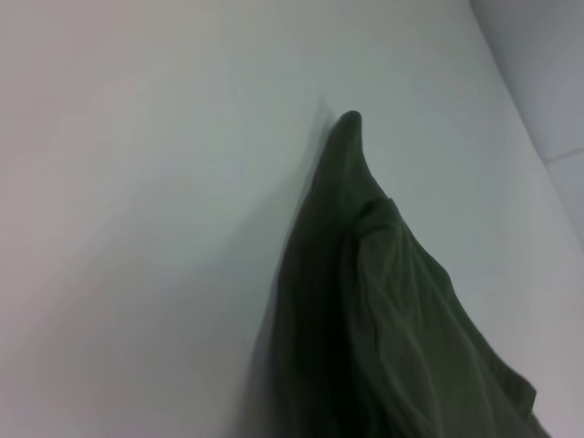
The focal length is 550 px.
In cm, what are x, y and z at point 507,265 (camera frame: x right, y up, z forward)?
(20.7, -4.1, 52.3)

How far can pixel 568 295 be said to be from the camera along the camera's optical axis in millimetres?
725

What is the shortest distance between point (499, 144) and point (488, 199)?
0.147m

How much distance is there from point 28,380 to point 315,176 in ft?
0.571

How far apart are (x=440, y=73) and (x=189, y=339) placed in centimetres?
44.1

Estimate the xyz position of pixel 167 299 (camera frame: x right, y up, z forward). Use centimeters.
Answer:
(-3.7, -2.4, 17.4)

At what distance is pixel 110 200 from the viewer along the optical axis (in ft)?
0.549

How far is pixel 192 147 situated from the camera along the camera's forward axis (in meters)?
0.206

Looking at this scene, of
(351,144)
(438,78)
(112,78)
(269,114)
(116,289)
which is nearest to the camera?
(116,289)

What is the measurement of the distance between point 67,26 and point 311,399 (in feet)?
0.497

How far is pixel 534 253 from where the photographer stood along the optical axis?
2.088 ft

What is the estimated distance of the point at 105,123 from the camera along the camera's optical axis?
0.573 ft

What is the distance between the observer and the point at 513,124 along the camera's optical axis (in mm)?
774

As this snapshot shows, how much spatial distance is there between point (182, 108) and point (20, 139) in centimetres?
7.0

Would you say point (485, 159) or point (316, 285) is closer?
point (316, 285)

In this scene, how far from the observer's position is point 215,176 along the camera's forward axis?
21.2 centimetres

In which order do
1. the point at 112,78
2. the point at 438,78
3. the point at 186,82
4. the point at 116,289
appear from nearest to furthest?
the point at 116,289 < the point at 112,78 < the point at 186,82 < the point at 438,78

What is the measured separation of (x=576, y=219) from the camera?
95.1 centimetres

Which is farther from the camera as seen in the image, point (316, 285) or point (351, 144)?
point (351, 144)

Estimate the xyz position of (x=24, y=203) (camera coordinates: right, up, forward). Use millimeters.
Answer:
(-67, 5, 144)

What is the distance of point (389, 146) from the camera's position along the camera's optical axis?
0.372 meters

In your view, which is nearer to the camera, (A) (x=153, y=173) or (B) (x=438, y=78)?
(A) (x=153, y=173)

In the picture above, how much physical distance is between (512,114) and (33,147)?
0.761 metres
